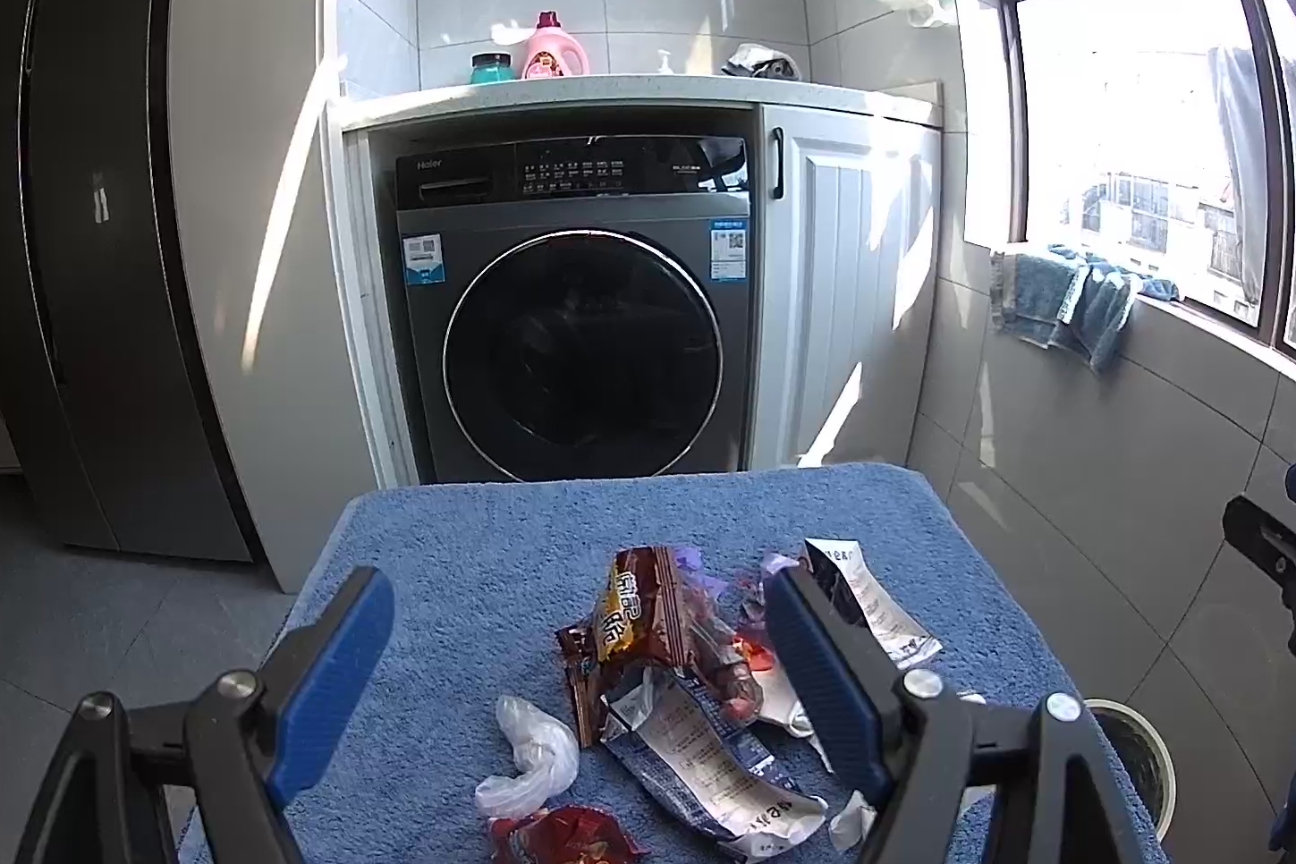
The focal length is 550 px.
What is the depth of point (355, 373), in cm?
87.5
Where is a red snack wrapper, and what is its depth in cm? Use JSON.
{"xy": [560, 858], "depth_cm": 16.8}
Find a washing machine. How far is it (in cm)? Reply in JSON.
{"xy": [580, 276], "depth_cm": 86.2}
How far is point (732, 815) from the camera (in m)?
0.22
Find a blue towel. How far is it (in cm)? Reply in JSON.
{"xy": [486, 567], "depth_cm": 43.6}
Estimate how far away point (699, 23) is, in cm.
121.9
